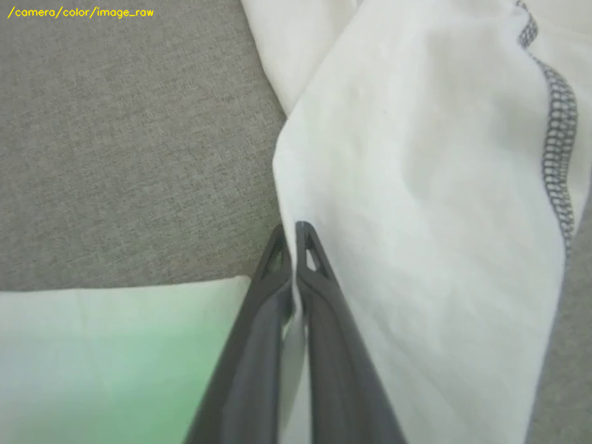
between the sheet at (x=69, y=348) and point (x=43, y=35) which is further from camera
Point (x=43, y=35) is further.
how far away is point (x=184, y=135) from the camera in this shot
4.5 in, roughly.
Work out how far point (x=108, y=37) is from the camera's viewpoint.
Its depth is about 5.0 in.
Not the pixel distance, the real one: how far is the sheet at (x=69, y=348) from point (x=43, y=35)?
About 5.4 in apart.
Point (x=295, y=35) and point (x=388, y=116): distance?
Straight line: 2.2 in.
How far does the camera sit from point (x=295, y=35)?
Around 5.3 in.
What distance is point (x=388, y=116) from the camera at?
Roughly 4.9 in from the viewpoint.
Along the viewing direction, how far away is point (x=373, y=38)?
I'd estimate 5.2 in.
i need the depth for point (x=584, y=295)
4.3 in from the camera.
